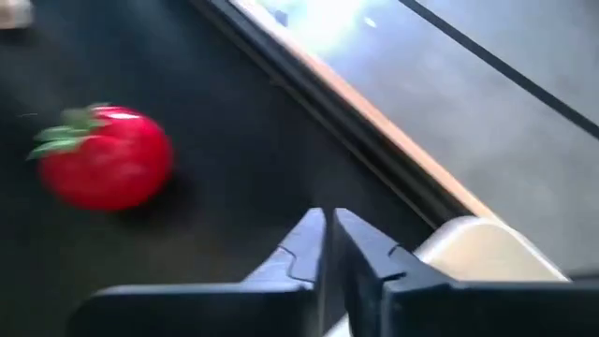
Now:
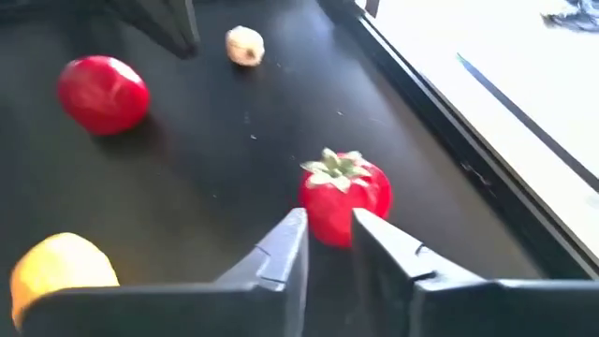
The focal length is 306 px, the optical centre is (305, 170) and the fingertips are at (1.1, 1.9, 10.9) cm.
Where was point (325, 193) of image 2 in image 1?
[57, 159]
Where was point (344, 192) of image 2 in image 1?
[77, 151]
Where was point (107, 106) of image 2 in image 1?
out of view
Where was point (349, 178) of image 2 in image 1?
[87, 134]
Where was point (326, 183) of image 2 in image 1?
[53, 149]
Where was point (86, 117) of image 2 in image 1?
out of view
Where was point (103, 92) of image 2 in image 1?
out of view
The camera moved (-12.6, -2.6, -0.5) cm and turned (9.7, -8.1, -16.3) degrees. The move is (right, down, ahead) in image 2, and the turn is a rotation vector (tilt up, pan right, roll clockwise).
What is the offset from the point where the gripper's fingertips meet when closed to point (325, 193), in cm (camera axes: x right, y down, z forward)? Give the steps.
Same point in image 1: (57, 159)
Lens distortion: small
With the camera's turn undone = (57, 159) rotated by (-9.7, 8.1, 16.3) degrees = (128, 152)
Disparity in x = 128 - 325 = -197 px
Pixels from centre = 128 - 305 = -177 px
Depth = (focal length × move right - pixels from centre × move ahead) / disparity = (306 × (-12.6) - (-177) × (-0.5)) / (-197) = (-3855.6 - 88.5) / (-197) = -3944.1 / (-197) = 20.0 cm
Right of the camera = (x - centre x) × depth / focal length = (325 - 305) × 20.0 / 306 = 1.3 cm
Down from the camera = (y - centre y) × depth / focal length = (193 - 170) × 20.0 / 306 = 1.5 cm
Offset = (right, down, depth) - fingertips = (1.3, 1.5, 20.0) - (1.1, 1.9, 10.9) = (0.2, -0.4, 9.1) cm
Between the fingers? no
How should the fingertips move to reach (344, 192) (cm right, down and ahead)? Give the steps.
Same point in image 1: (77, 151)
Lens distortion: small
With the camera's turn undone = (77, 151) rotated by (-9.7, 8.1, 16.3) degrees = (146, 150)
Disparity in x = 146 - 344 = -198 px
Pixels from centre = 146 - 305 = -159 px
Depth = (focal length × move right - pixels from centre × move ahead) / disparity = (306 × (-12.6) - (-159) × (-0.5)) / (-198) = (-3855.6 - 79.5) / (-198) = -3935.1 / (-198) = 19.9 cm
Right of the camera = (x - centre x) × depth / focal length = (344 - 305) × 19.9 / 306 = 2.5 cm
Down from the camera = (y - centre y) × depth / focal length = (192 - 170) × 19.9 / 306 = 1.4 cm
Offset = (right, down, depth) - fingertips = (2.5, 1.4, 19.9) - (1.1, 1.9, 10.9) = (1.4, -0.5, 9.0) cm
Between the fingers? no
